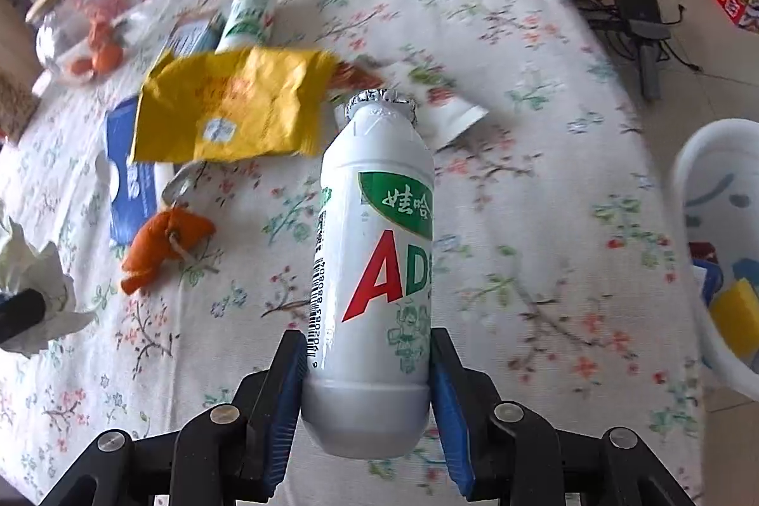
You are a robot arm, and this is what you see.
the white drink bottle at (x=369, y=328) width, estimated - 0.03 m
